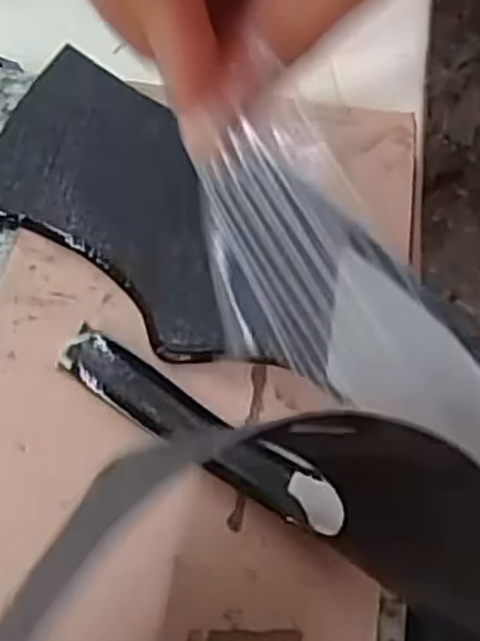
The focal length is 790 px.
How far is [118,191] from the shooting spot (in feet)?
0.934

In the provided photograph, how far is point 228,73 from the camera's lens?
18.4cm

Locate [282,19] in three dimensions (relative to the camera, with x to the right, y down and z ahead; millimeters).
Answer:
(10, -70, 178)

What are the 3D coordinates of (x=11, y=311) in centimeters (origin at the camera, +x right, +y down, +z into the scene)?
(-8.4, -0.4, 28.5)

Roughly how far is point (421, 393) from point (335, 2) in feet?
0.335

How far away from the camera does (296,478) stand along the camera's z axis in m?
0.258

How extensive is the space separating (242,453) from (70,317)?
78 millimetres

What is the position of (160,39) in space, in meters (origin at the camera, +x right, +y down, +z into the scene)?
(-0.018, -0.064, 0.172)

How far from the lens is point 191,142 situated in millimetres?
196

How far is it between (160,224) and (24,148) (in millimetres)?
72

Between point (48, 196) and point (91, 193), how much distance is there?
0.064 feet

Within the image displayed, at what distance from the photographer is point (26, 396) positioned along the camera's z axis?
0.893 feet

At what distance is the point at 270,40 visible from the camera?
18.1cm

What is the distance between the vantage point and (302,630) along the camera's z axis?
0.809ft

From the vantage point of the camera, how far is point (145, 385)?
26.8 cm

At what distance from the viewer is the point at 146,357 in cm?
27.8
